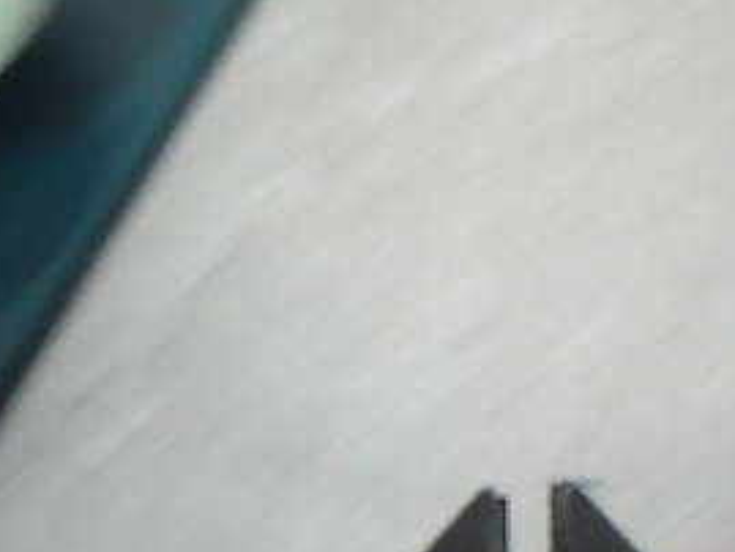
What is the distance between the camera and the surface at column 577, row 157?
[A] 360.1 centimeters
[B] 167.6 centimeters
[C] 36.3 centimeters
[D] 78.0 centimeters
[C]
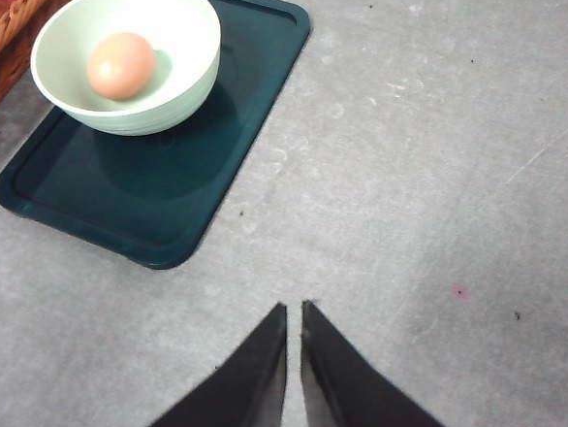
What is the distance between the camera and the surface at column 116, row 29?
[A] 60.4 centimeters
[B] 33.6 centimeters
[B]
